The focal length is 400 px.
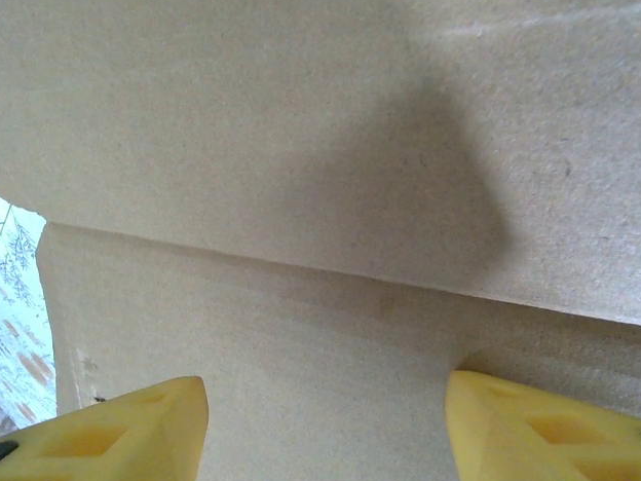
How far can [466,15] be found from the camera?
0.064 m

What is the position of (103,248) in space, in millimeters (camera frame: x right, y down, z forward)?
(-89, 3, 163)

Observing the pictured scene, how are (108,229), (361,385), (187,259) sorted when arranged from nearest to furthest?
(361,385)
(187,259)
(108,229)

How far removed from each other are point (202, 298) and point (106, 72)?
0.075 metres

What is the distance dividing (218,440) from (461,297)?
0.134 metres

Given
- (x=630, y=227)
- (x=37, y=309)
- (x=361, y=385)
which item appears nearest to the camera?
(x=630, y=227)

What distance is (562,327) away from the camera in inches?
3.01

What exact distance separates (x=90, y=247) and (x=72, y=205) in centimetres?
1.9

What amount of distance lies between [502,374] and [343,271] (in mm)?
43

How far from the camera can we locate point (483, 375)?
0.085m

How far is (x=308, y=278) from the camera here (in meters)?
0.108

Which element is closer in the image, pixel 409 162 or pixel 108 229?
pixel 409 162

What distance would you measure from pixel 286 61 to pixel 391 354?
0.073 m

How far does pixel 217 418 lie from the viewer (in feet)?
0.537

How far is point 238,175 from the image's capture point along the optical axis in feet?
0.349

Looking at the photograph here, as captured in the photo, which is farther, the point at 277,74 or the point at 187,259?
the point at 187,259

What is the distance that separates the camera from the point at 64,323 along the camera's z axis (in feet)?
0.730

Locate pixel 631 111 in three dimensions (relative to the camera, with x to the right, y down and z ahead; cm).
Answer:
(4.7, -1.9, 5.9)

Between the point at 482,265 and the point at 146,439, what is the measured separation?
2.72 inches

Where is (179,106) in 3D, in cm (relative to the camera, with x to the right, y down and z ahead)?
(-3.8, -3.6, 10.6)

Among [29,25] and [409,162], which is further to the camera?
[29,25]

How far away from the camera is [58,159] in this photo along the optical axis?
0.152m

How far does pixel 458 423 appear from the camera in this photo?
8.6cm
